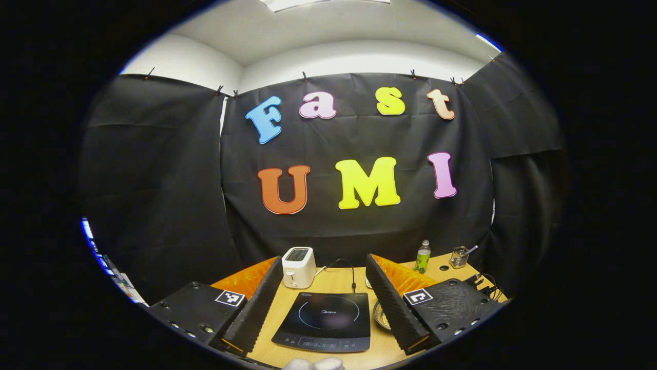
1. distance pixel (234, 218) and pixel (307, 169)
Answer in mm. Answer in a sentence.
The segment joining pixel (234, 218) and pixel (307, 169) has a length of 585 mm.
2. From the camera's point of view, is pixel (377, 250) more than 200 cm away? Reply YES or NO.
NO.
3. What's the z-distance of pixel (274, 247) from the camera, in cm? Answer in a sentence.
The z-distance from the camera to pixel (274, 247) is 89.8 cm.
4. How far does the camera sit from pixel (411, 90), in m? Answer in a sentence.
From where the picture was taken, pixel (411, 90) is about 0.801 m away.
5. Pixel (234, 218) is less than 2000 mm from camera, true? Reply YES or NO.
YES.
